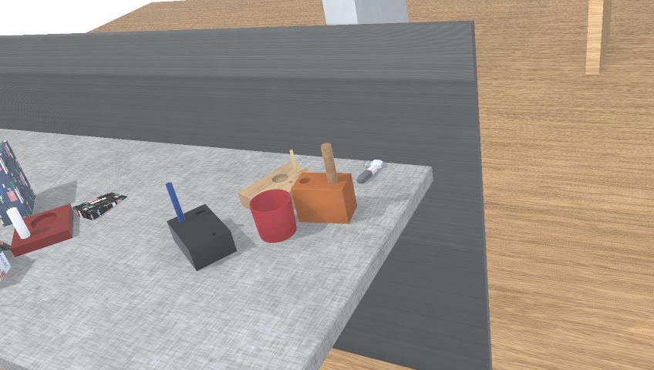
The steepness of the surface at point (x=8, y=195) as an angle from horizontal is 90 degrees.
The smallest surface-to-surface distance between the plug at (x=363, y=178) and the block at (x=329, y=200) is 5.9 cm.
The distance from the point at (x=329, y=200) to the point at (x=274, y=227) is 8.8 cm.
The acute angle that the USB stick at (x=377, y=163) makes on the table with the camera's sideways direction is 25 degrees.
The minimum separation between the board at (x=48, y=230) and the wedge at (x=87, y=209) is 0.5 cm.
